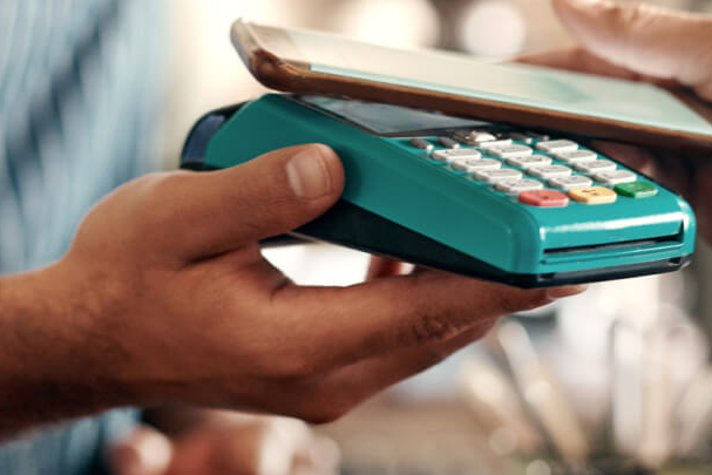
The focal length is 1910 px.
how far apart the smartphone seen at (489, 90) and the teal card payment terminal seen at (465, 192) 5.7 cm
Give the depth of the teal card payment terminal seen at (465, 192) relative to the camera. 50.7 cm
